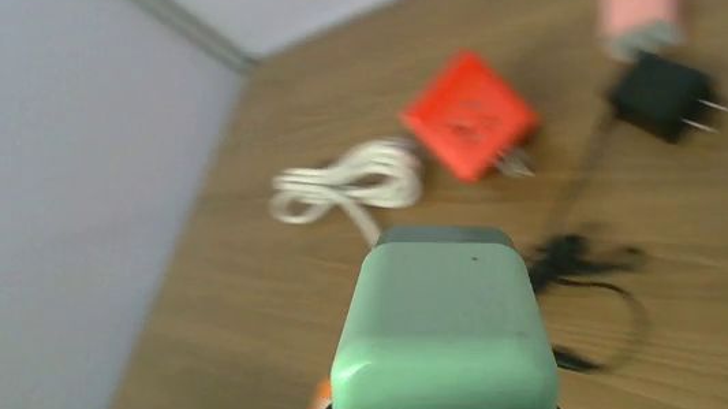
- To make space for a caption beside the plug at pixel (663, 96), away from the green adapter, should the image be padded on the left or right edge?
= right
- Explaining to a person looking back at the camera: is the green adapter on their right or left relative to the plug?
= right
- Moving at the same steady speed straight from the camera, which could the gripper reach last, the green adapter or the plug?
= the plug
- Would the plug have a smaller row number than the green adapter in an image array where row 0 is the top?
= yes
